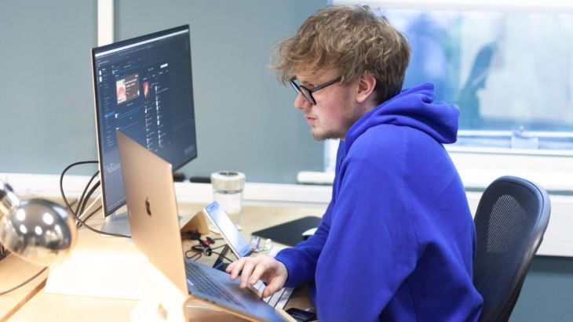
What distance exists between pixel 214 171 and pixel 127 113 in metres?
0.89

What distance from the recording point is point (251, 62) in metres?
2.57

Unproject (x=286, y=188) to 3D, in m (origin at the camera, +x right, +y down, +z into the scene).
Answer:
(0.00, 0.10, 2.60)

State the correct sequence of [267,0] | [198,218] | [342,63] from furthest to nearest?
[267,0] > [198,218] > [342,63]

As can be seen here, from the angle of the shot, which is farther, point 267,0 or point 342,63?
point 267,0

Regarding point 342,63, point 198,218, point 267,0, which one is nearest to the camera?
point 342,63

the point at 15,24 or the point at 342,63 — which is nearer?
the point at 342,63

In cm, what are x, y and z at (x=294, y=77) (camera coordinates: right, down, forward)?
(2, -19, 172)

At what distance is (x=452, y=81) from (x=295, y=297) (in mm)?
1284

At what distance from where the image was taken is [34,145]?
266cm

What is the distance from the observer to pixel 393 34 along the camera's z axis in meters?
1.65

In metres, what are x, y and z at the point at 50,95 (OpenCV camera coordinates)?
(-0.83, -0.23, 2.62)

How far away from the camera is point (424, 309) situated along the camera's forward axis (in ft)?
4.84

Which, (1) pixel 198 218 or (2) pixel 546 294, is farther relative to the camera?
(2) pixel 546 294

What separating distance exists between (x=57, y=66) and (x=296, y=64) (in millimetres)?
1258

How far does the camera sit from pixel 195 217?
2.07m

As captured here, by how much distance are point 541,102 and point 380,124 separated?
55.4 inches

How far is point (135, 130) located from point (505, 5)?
1.44 metres

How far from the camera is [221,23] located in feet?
8.38

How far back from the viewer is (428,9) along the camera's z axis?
261 centimetres

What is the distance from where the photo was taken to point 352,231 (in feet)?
4.56

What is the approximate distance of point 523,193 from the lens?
1.65m

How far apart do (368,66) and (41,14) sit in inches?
57.0
